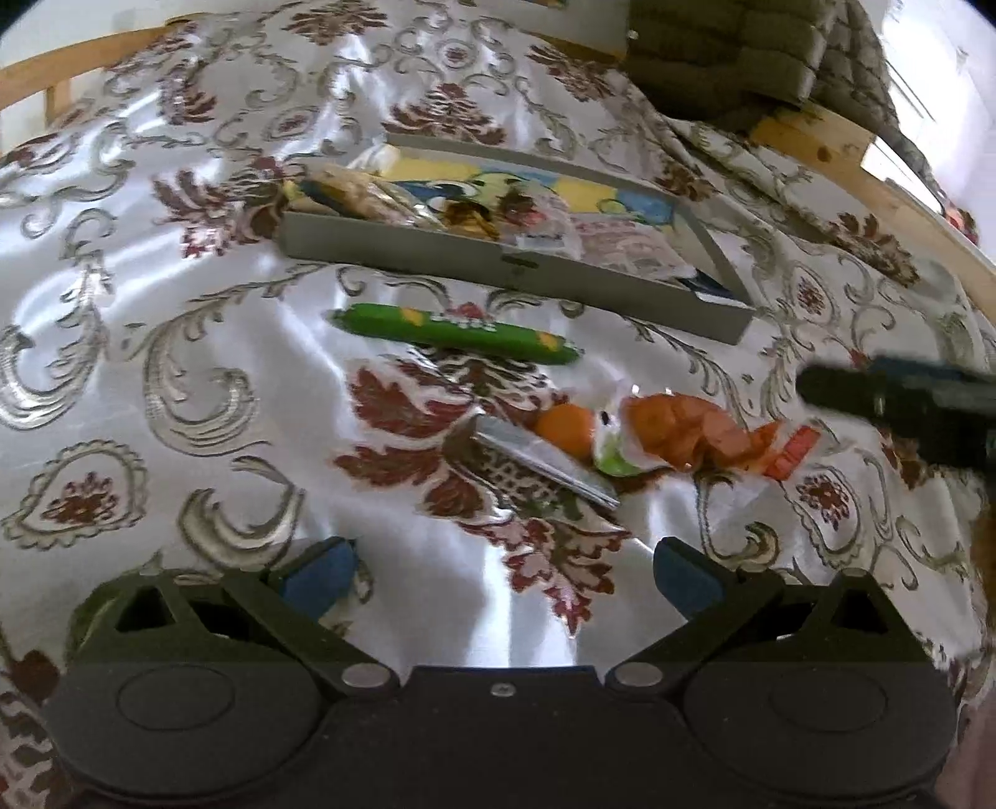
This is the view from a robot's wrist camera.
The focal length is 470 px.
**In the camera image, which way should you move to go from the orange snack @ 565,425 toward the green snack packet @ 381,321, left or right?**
left

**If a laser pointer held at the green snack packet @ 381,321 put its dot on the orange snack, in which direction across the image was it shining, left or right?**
right

